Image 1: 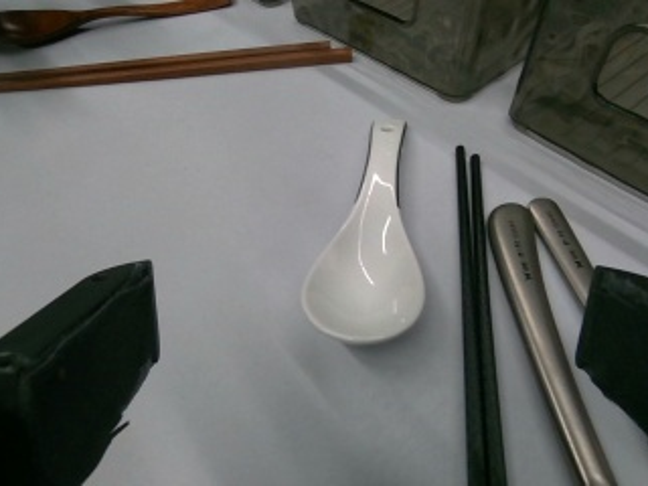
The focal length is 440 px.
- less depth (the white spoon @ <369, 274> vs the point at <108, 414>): The point at <108, 414>
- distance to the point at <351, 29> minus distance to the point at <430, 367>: 4.5 inches
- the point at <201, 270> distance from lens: 7.2 inches
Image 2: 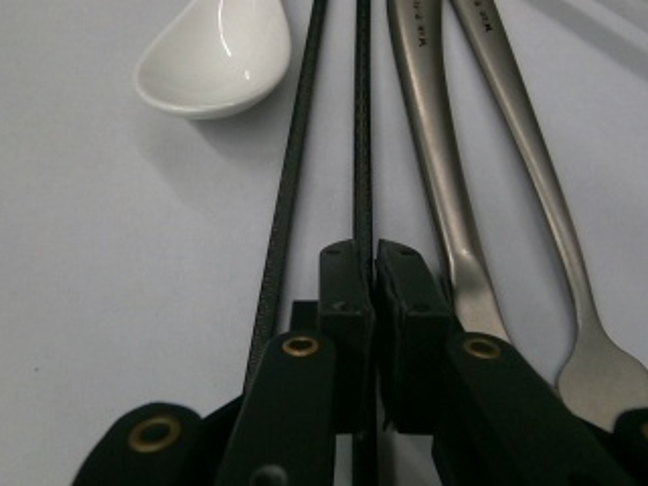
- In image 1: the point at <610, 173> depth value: 7.5 inches
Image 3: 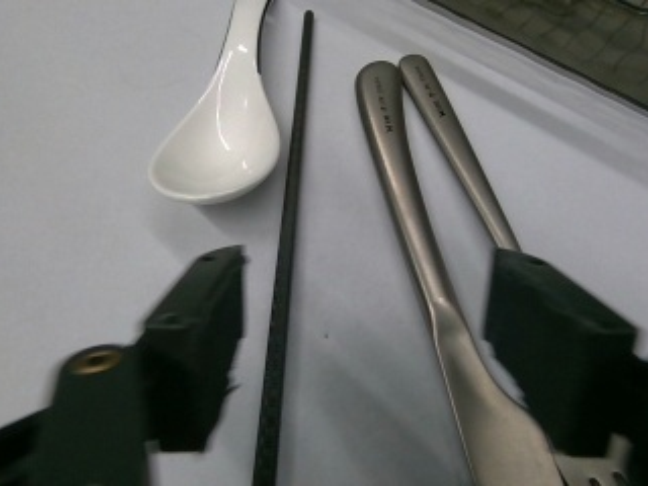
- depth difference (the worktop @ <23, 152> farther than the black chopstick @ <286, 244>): 1.1 inches
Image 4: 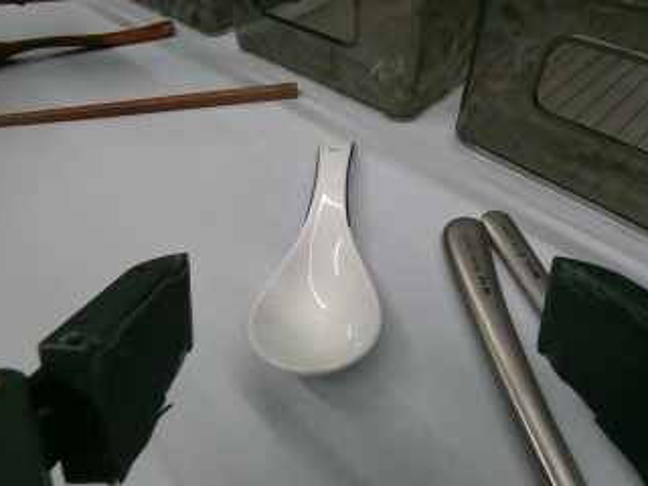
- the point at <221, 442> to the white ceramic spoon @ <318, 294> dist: 2.2 inches
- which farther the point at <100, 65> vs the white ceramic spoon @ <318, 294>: The point at <100, 65>
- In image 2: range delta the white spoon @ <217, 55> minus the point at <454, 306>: 1.0 inches
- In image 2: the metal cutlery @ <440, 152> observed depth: 4.7 inches
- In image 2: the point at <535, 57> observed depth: 5.2 inches
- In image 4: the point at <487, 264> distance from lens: 6.4 inches
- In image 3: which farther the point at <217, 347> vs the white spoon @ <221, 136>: The white spoon @ <221, 136>
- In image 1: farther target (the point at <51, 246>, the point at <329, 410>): The point at <51, 246>
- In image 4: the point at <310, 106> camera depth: 9.8 inches
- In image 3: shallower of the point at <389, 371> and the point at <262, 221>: The point at <389, 371>
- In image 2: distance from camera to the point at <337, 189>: 4.8 inches
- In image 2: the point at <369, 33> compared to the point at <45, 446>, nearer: The point at <45, 446>
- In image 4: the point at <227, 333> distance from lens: 6.1 inches
